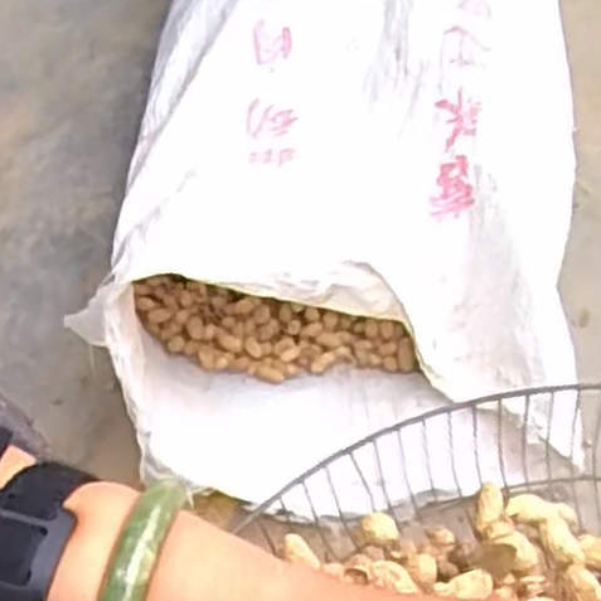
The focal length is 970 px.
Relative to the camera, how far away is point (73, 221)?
1.113 m

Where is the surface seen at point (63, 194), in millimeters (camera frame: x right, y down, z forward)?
(-279, -125, 1138)

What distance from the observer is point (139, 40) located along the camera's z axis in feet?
4.197

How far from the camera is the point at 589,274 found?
40.91 inches

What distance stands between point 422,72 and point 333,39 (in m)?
0.099

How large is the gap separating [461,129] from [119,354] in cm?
40.7

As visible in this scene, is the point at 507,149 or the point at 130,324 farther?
the point at 507,149

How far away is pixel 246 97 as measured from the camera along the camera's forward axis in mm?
990

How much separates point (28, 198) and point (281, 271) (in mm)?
469

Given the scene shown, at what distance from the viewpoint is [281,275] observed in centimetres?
79.6

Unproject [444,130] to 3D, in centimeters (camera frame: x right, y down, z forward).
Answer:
(14.3, -17.0, 96.5)

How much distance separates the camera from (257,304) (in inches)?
38.16

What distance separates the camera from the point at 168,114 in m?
0.996

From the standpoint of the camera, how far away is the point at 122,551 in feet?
0.978

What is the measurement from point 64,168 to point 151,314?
294 mm

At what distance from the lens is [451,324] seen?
935 millimetres

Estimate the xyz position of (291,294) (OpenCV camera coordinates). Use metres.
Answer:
(-0.007, -0.005, 0.816)

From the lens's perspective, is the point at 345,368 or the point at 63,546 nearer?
the point at 63,546

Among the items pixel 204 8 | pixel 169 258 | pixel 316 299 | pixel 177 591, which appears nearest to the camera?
pixel 177 591

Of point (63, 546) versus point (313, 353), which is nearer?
point (63, 546)

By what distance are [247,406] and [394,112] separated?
13.14 inches

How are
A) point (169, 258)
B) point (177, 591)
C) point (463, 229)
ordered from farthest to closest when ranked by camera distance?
point (463, 229)
point (169, 258)
point (177, 591)

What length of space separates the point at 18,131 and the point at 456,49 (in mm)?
550
